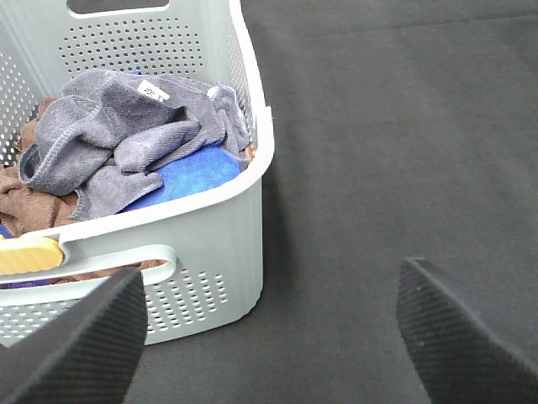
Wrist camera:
Camera stays still; the towel at (x=127, y=139) moves. Right or left to be horizontally centred?
Answer:
right
To place the grey perforated basket at (x=219, y=228) at the towel at (x=127, y=139), would a person move it down or up in the picture?
Answer:
up
Imagine someone sliding the grey perforated basket at (x=219, y=228) over to the towel at (x=127, y=139). Right or left, in the image?
Answer:
left
From the camera's point of view, does the grey perforated basket at (x=219, y=228) need to move closer or farther to get to the towel at (x=127, y=139)?
Answer:
farther
